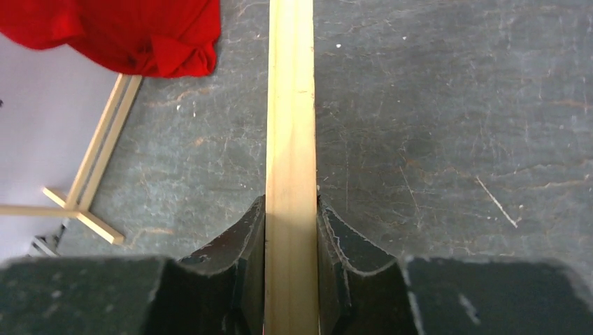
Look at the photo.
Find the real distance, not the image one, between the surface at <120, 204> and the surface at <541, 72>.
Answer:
Roughly 70.8 cm.
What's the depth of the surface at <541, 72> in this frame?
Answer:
Roughly 35.5 cm.
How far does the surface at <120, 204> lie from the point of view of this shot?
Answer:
Roughly 59.7 cm.
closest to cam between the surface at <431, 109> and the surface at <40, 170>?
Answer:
The surface at <431, 109>.
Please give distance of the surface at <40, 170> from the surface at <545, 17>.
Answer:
Roughly 90.9 cm.
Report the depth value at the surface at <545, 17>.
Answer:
Roughly 36.5 cm.
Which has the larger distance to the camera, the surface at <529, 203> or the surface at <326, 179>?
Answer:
The surface at <326, 179>.
